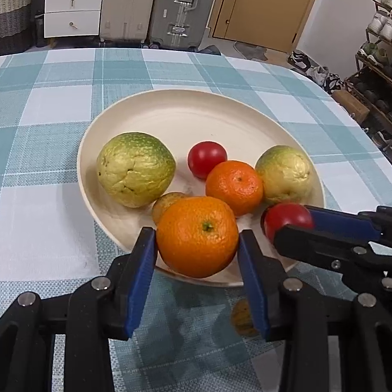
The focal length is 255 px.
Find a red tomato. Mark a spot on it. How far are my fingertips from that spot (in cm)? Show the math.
Where the fingertips would meet: at (196, 236), depth ≈ 13.1 cm
Red tomato: at (207, 159), depth ≈ 21.4 cm
Ahead = object depth - fingertip depth = 21.4 - 13.1 = 8.3 cm
Right of the fingertips ≈ 0.9 cm
Down from the fingertips ≈ -4.4 cm
Distance = √(ahead² + right² + down²) = √(8.3² + 0.9² + (-4.4)²) = 9.4 cm
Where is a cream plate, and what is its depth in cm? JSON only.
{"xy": [204, 113], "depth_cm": 29.2}
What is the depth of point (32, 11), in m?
1.21
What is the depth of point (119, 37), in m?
1.41
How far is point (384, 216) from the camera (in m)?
0.14
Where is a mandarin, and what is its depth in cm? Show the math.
Location: (234, 186)
Edges: (213, 169), (260, 203)
Size in pixels = √((260 - 213)² + (203 - 169)²) = 58 px
True size ≈ 4.6 cm
Depth = focal length × true size / size in pixels = 255 × 4.6 / 58 = 20.2 cm
